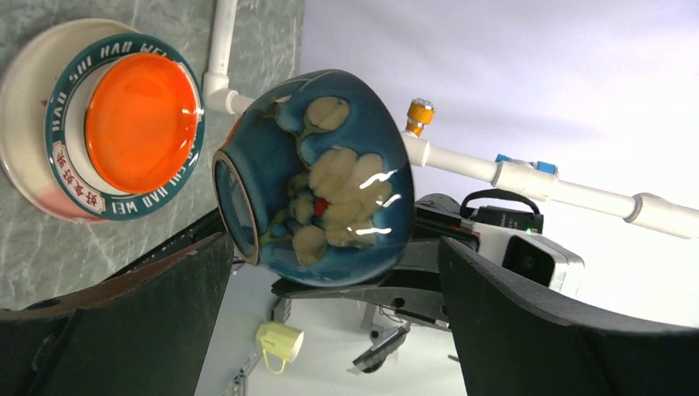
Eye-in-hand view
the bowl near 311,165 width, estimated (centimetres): 10.0
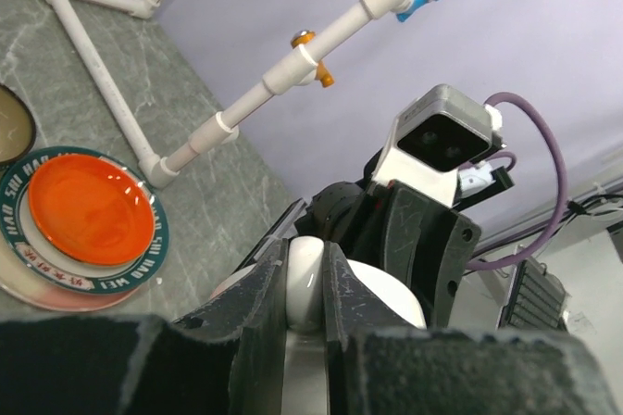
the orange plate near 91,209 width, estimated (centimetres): 15.0
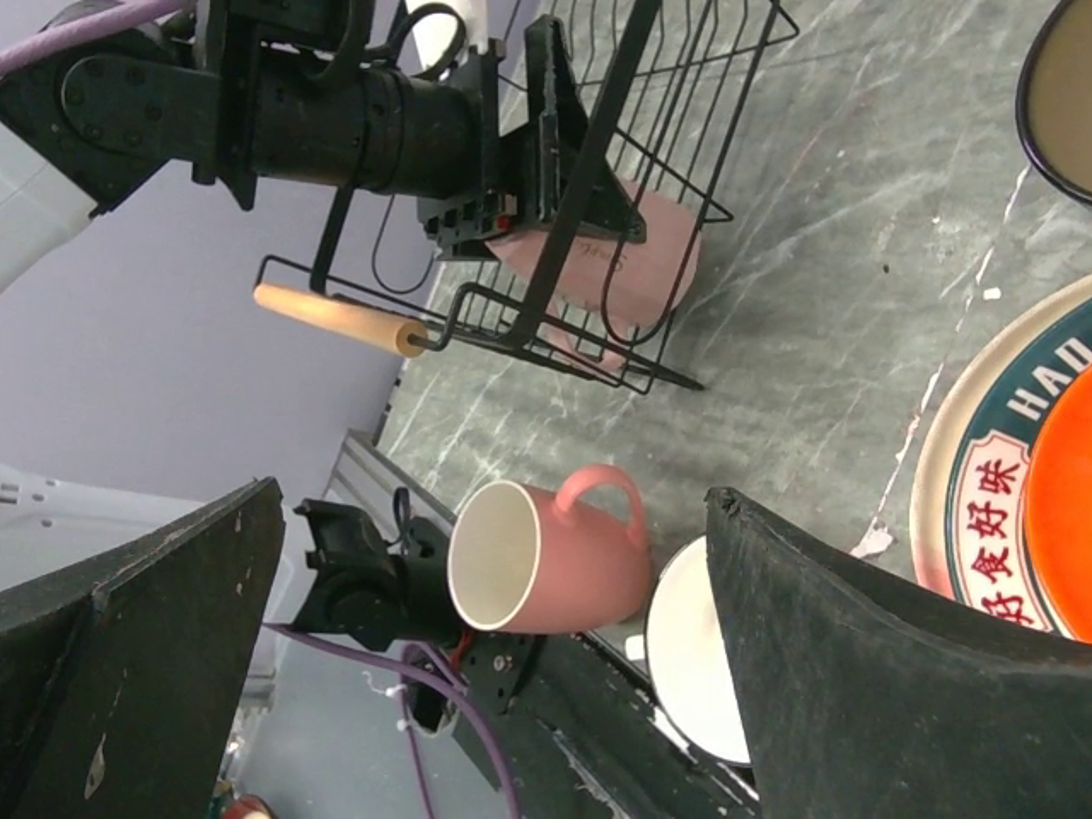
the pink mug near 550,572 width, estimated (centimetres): 8.1
